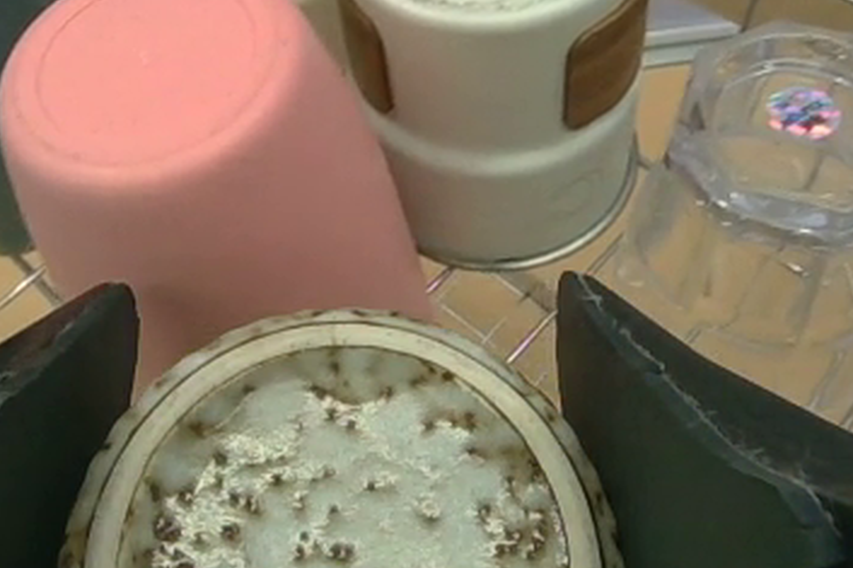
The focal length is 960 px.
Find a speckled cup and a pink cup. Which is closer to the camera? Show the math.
Speckled cup: at (344, 535), depth ≈ 9.6 cm
Pink cup: at (194, 160), depth ≈ 14.4 cm
Compare the depths: 9.6 < 14.4
Closer: speckled cup
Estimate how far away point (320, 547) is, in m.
0.096
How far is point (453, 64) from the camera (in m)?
0.190
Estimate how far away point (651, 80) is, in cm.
70.8
